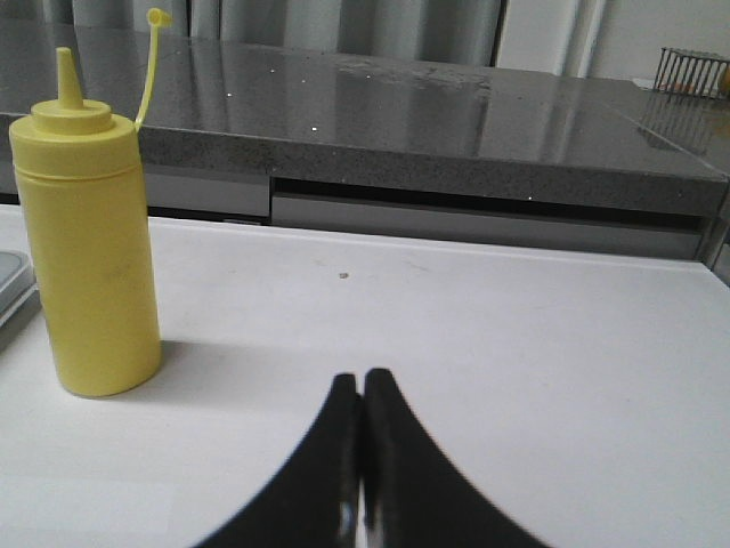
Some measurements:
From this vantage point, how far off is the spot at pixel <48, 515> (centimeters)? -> 27.6 cm
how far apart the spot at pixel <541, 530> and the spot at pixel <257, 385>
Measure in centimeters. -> 18.9 cm
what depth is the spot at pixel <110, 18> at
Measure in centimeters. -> 108.6 cm
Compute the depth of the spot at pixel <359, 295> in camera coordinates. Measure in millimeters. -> 486 mm
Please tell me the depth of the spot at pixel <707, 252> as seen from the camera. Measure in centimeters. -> 59.0 cm
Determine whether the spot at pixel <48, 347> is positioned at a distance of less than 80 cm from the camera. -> Yes
